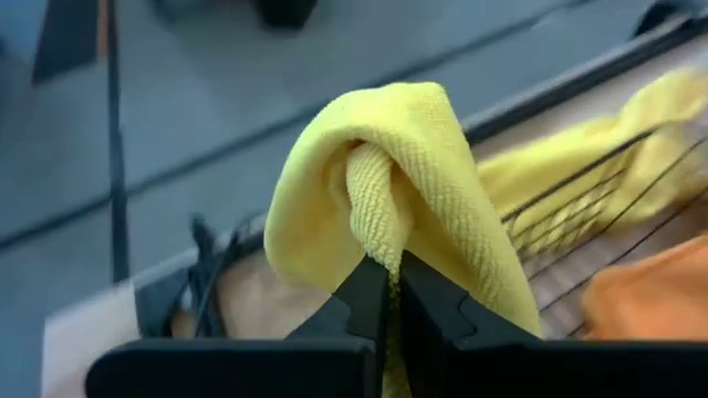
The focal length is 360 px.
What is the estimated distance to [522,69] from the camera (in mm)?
1731

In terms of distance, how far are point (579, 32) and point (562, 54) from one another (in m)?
0.20

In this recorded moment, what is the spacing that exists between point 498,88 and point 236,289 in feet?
5.39

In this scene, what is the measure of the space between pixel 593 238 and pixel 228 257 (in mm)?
377

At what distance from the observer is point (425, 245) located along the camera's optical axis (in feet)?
0.36

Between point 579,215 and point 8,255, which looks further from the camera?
point 8,255

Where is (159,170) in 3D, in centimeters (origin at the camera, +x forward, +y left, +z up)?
(164.8, 91.3, 14.7)

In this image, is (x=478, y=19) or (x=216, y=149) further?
(x=478, y=19)

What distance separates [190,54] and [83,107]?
658mm

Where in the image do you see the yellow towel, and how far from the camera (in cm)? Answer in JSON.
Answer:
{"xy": [381, 238], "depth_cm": 9.5}

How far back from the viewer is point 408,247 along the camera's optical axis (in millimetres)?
109

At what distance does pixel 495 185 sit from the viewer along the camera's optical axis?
37.8cm

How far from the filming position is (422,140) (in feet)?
0.33

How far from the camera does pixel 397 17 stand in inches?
82.28

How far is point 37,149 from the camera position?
6.066 ft

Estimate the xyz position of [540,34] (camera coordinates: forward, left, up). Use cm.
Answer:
(185.3, -95.5, 87.5)

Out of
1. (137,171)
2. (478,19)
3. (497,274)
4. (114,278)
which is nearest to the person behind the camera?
(497,274)

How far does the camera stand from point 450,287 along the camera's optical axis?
3.09 inches
